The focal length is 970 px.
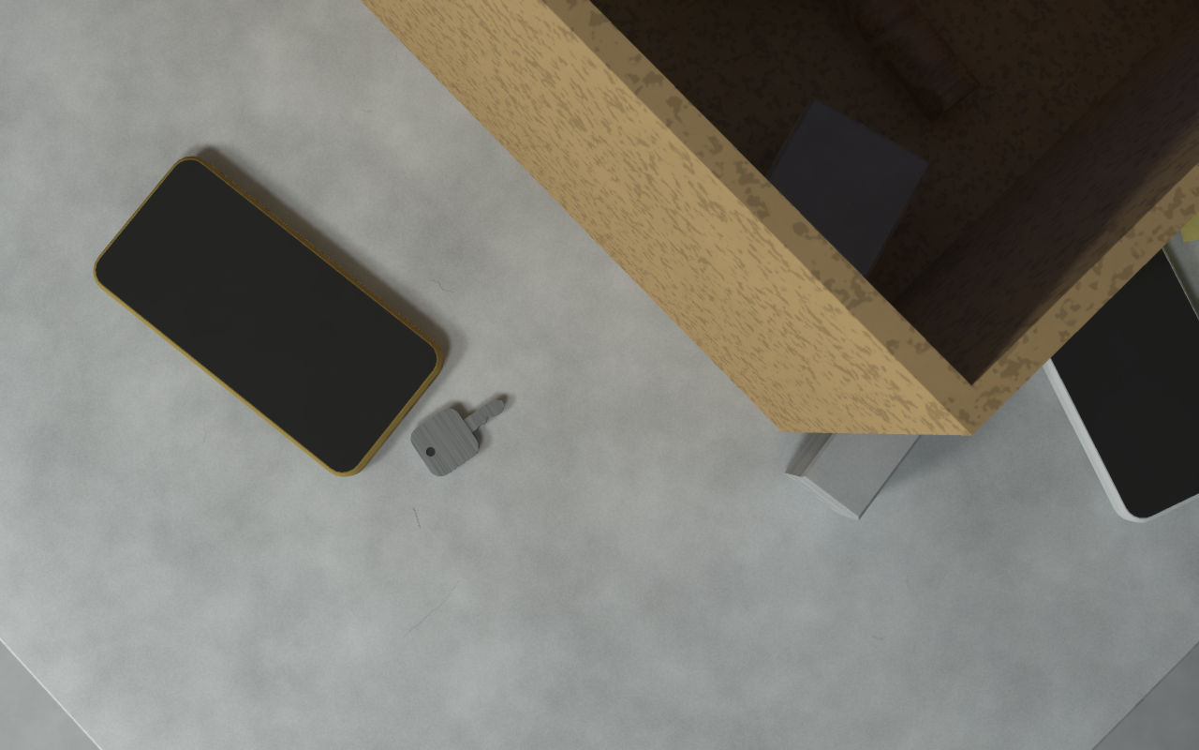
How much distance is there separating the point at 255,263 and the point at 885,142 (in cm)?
26.6

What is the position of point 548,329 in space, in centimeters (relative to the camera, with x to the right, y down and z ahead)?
(-2.2, -2.0, 42.5)

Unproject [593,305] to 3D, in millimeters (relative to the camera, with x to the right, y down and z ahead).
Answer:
(-3, -31, 425)

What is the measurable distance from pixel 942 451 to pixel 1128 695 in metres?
0.13

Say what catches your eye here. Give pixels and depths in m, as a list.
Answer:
- key (451, 437): 0.419 m

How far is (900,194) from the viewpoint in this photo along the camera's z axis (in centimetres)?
37.1

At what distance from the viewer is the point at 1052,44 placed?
1.401 ft

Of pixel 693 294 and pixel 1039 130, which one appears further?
pixel 1039 130

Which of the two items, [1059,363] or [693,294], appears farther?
[1059,363]

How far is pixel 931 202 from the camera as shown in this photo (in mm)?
424

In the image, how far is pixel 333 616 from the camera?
41.9 centimetres

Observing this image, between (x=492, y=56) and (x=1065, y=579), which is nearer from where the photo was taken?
(x=492, y=56)

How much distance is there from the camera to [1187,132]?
0.24 m

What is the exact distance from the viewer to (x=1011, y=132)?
0.42 meters

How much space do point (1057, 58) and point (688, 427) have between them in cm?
22.9

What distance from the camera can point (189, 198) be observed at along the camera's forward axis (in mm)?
421

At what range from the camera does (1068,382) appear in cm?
41.3

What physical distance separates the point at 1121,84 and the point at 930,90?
3.18 inches
